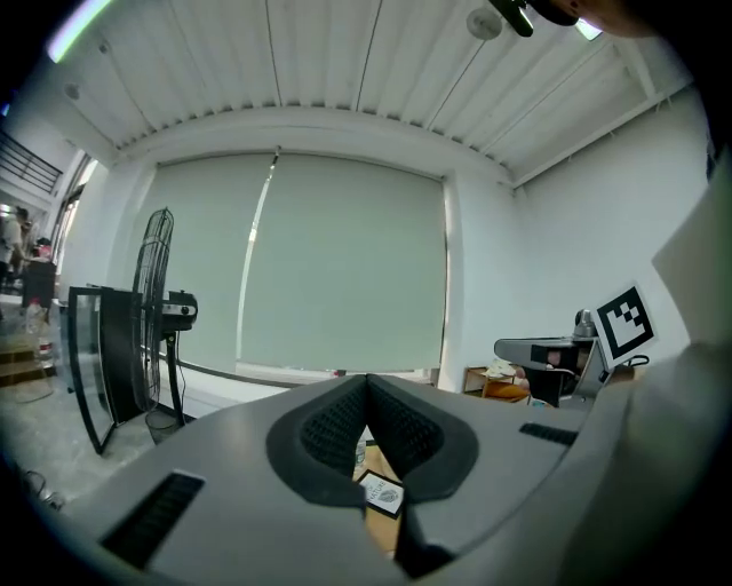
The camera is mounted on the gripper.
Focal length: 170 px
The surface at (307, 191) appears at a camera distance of 4.8 ft.
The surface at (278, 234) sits 4.5 ft from the camera.
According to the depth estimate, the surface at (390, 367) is 4.8 ft from the camera.
